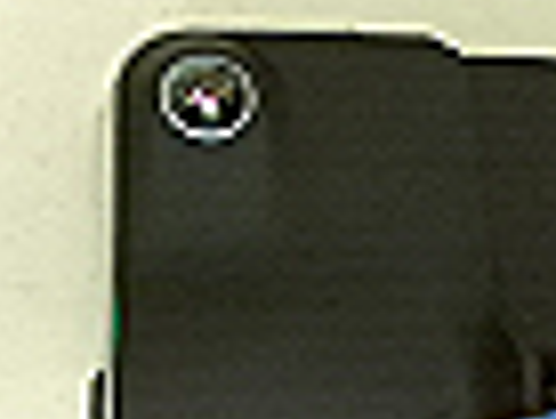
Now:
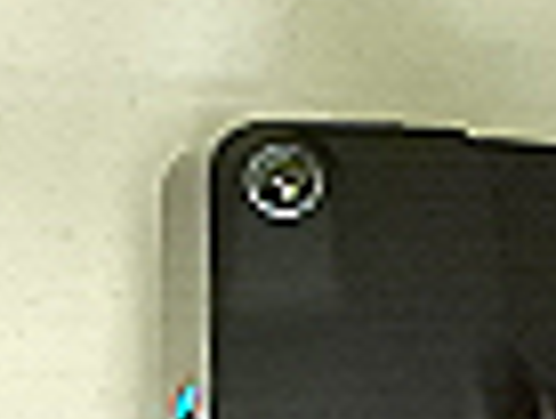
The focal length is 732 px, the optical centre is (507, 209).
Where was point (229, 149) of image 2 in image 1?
[141, 61]
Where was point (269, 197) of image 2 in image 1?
[189, 117]
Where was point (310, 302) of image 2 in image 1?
[240, 243]
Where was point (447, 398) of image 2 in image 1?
[411, 358]
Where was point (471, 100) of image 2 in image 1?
[477, 23]
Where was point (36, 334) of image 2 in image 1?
out of view
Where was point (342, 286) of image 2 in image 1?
[281, 224]
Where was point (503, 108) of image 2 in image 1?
[515, 31]
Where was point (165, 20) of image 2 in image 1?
out of view
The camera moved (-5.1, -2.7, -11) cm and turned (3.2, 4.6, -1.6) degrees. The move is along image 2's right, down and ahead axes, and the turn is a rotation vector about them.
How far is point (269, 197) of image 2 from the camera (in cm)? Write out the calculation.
Same point in image 1: (189, 117)
Lens distortion: small
With the camera's turn undone = (189, 117) rotated by (-3.2, -4.6, 1.6) degrees = (121, 146)
Disparity in x = 121 - 269 = -148 px
Pixels from centre = 121 - 507 = -386 px
Depth = (focal length · move right - pixels from centre · move ahead) / disparity = (732 · (-5.1) - (-386) · (-11)) / (-148) = (-3733.2 - 4246) / (-148) = -7979.2 / (-148) = 53.9 cm
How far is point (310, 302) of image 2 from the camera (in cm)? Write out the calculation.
Same point in image 1: (240, 243)
Lens distortion: small
With the camera's turn undone = (240, 243) rotated by (-3.2, -4.6, 1.6) degrees = (169, 277)
Disparity in x = 169 - 310 = -141 px
Pixels from centre = 169 - 507 = -338 px
Depth = (focal length · move right - pixels from centre · move ahead) / disparity = (732 · (-5.1) - (-338) · (-11)) / (-141) = (-3733.2 - 3718) / (-141) = -7451.2 / (-141) = 52.8 cm
